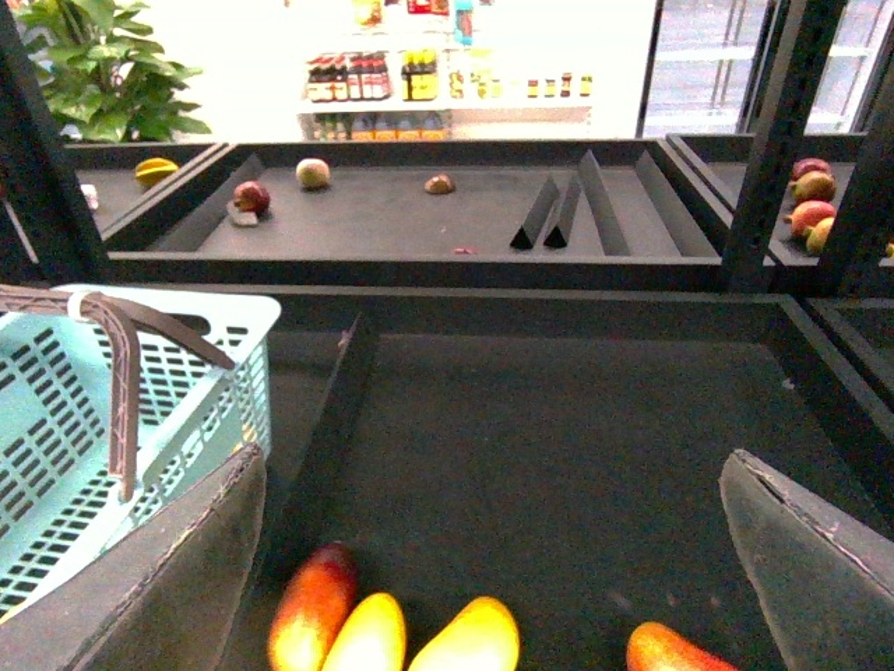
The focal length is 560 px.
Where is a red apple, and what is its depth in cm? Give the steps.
Location: (249, 196)
Edge pixels: (233, 193), (270, 201)
Size in the image = sqrt((270 - 233)^2 + (201 - 193)^2) = 38 px
Physical size ≈ 8.1 cm
Depth = focal length * physical size / size in the image = 560 * 8.1 / 38 = 119.4 cm
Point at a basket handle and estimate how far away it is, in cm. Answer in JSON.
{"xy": [119, 318], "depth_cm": 37.4}
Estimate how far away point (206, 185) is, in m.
1.383
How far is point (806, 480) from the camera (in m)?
0.609
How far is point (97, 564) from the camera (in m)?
0.068
